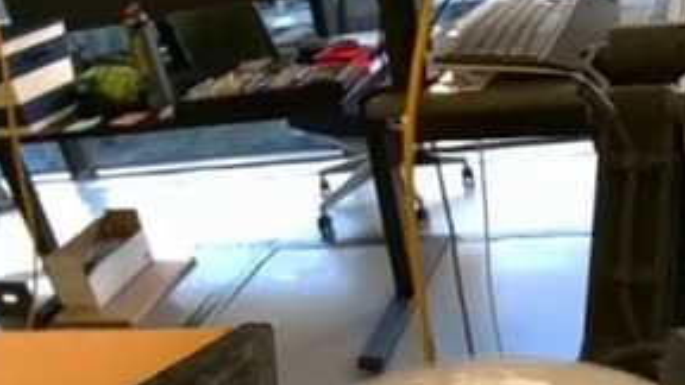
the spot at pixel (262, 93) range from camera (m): 1.712
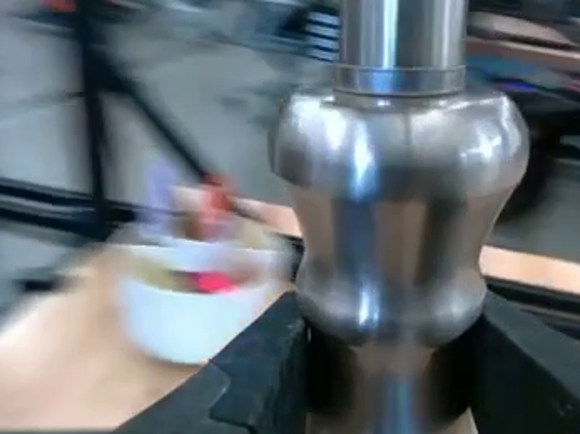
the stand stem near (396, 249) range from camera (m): 0.081
